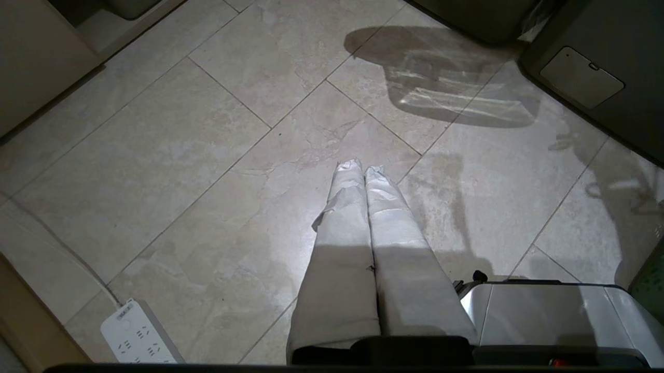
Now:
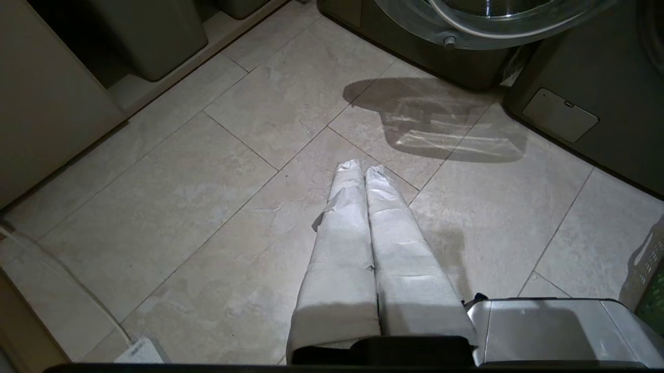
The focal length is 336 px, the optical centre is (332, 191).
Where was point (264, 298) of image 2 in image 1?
[255, 263]
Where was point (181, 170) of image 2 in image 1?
[165, 124]
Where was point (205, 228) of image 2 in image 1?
[192, 189]
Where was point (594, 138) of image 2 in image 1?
[614, 105]
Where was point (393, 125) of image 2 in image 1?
[398, 81]
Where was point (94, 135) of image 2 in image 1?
[66, 81]
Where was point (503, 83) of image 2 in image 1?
[521, 37]
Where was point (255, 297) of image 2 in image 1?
[246, 262]
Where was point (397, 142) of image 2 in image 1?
[401, 100]
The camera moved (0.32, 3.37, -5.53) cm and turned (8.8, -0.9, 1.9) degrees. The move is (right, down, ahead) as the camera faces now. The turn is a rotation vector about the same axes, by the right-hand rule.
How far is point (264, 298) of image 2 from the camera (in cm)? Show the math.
Match in image 1: (255, 263)
Lens distortion: small
Corrected for the turn = (255, 263) rotated by (-8.8, 0.9, -1.9) degrees = (260, 321)
Shift in y = 321 - 298 = 23 px
Pixels from centre = 321 - 191 = 130 px
Depth = (focal length × move down - pixels from centre × move ahead) / shift = (336 × 3.37 - 130 × (-5.53)) / 23 = (1132.32 - (-718.9)) / 23 = 1851.22 / 23 = 80.5 cm
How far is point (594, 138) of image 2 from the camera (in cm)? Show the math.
Match in image 1: (614, 105)
Lens distortion: small
Corrected for the turn = (614, 105) rotated by (-8.8, 0.9, -1.9) degrees = (613, 148)
Shift in x = 613 - 594 = 19 px
Pixels from centre = 613 - 332 = 281 px
Depth = (focal length × move right - pixels from centre × move ahead) / shift = (336 × 0.32 - 281 × (-5.53)) / 19 = (107.52 - (-1553.93)) / 19 = 1661.45 / 19 = 87.4 cm
